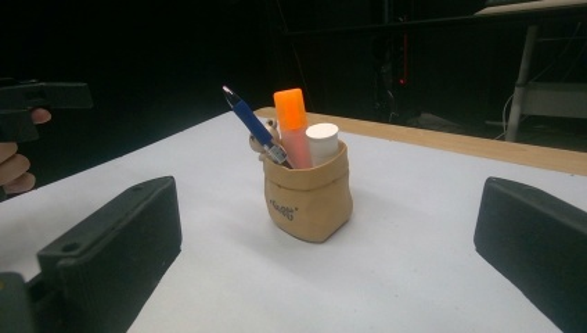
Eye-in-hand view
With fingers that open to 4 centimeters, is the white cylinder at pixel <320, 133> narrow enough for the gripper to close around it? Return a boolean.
True
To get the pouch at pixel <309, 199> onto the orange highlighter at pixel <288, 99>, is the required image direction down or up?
up
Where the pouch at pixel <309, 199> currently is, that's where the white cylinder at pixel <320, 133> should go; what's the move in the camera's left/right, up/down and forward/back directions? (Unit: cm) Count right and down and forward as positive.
[-0.8, 5.3, 0.7]
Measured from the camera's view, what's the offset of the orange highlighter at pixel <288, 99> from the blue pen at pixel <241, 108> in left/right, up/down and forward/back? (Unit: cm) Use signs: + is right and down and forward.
[3.6, -1.5, 3.5]
